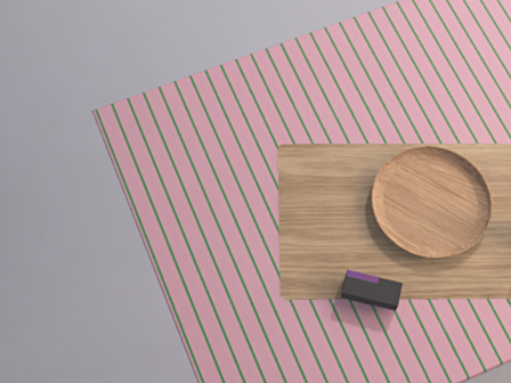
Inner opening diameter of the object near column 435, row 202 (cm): 15.8
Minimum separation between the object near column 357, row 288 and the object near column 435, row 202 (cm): 4.6
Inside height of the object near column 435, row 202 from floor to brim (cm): 1.1
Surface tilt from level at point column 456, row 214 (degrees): 0
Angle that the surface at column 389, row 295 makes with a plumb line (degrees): 90
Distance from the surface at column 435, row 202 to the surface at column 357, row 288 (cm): 17.1
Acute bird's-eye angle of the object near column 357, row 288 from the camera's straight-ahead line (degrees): 76
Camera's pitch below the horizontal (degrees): 68
